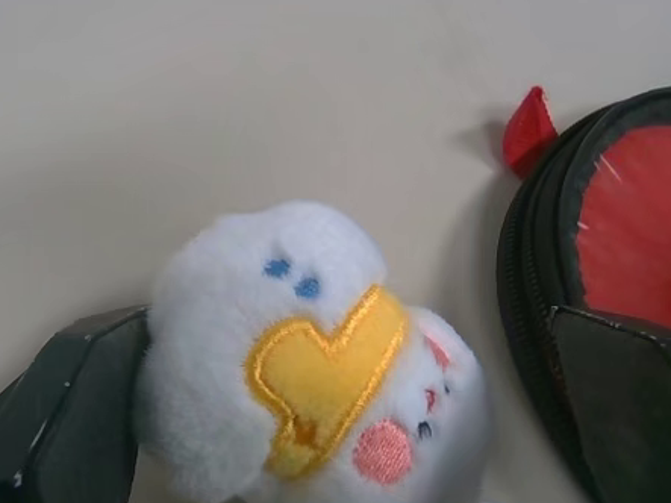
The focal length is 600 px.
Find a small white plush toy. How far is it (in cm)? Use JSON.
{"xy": [306, 396], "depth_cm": 9.1}
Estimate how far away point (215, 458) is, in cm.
8.8
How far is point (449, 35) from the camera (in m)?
0.204
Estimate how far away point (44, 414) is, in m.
0.064
